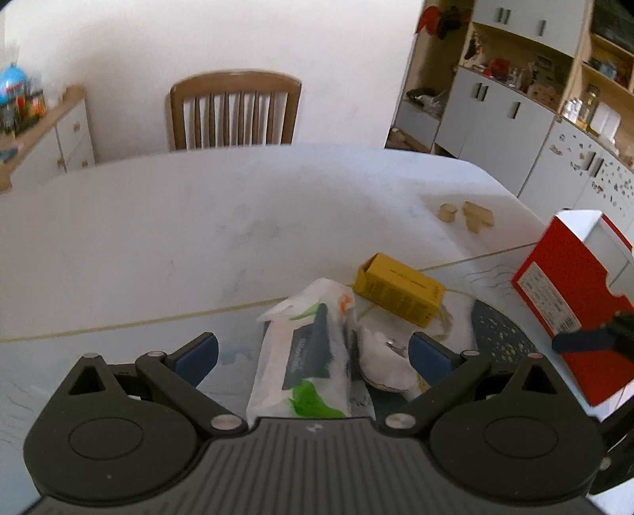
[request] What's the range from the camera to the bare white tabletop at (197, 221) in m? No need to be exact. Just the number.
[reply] 0.31
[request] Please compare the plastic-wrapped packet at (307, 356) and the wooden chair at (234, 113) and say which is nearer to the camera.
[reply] plastic-wrapped packet
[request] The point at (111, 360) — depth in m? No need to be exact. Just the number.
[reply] 0.18
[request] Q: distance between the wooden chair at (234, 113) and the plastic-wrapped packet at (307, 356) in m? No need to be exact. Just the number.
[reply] 1.04
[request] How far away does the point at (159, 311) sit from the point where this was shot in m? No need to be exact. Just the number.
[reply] 0.22
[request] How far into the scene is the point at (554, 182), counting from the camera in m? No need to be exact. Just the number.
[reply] 1.46
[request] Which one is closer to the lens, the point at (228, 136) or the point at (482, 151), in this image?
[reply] point at (228, 136)
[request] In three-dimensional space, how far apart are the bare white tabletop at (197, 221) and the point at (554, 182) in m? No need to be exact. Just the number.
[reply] 2.16
